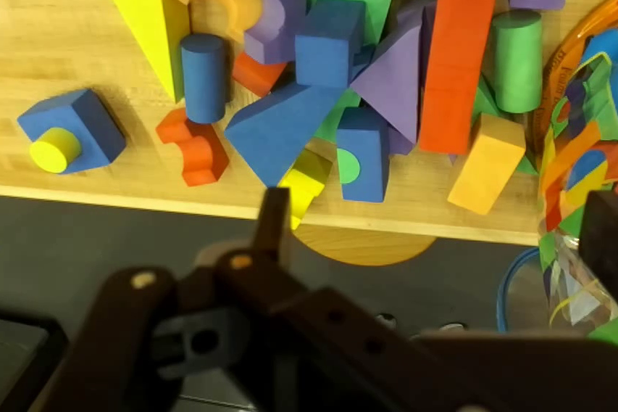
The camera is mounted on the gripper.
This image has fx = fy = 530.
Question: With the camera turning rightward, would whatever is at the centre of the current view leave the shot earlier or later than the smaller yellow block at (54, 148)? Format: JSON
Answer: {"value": "later"}

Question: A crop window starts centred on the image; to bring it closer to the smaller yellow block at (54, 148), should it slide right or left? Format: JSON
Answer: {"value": "left"}

